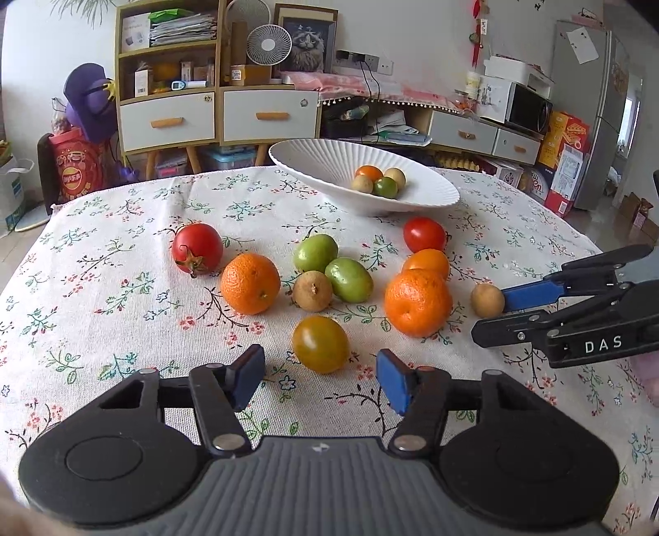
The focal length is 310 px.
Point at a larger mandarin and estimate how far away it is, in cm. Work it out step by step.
Position in the image: (417, 303)
Opposite edges: (400, 332), (434, 272)
Span in pixels = sqrt((434 - 400)^2 + (332 - 272)^2) = 69 px
Real span: about 4.0 cm
Distance = focal length * real span / span in pixels = 310 * 4.0 / 69 = 18.0 cm
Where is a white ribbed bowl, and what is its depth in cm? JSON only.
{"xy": [321, 159], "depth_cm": 35.7}
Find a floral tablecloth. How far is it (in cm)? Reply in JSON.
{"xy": [124, 256], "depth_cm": 22.4}
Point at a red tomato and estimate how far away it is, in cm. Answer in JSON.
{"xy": [197, 248], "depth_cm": 19.8}
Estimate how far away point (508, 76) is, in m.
1.13
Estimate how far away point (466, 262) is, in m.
0.26
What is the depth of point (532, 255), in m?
0.28
